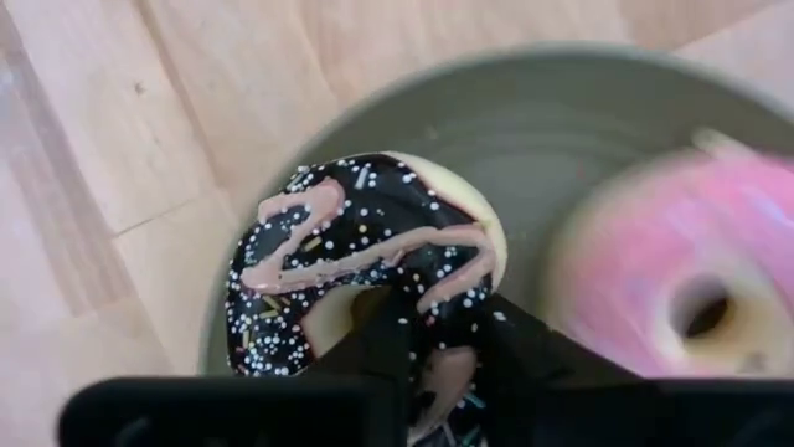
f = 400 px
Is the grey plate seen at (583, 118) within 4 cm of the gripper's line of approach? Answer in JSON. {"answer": false}
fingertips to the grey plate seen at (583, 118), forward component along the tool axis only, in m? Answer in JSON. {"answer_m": 0.033}
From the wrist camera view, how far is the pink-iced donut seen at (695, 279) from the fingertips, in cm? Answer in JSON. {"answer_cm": 7.2}
